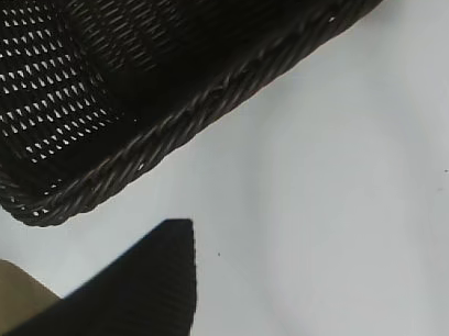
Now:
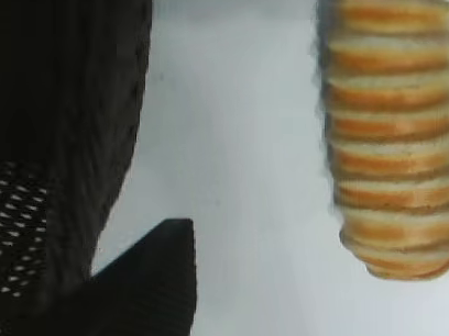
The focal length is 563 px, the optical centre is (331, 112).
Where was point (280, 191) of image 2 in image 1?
out of view
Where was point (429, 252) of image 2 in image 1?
out of view
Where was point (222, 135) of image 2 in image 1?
out of view
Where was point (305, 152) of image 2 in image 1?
out of view
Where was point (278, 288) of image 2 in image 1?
out of view
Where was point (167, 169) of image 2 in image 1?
out of view
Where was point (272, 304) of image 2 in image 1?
out of view
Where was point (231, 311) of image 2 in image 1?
out of view
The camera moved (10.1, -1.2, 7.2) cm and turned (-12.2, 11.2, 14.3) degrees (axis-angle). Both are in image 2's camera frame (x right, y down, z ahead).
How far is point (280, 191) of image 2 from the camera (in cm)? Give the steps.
In image 1: out of view, so can't triangulate
Estimated depth ~ 28.2 cm
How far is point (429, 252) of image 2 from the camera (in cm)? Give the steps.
In image 1: out of view, so can't triangulate
Estimated depth ~ 23.5 cm
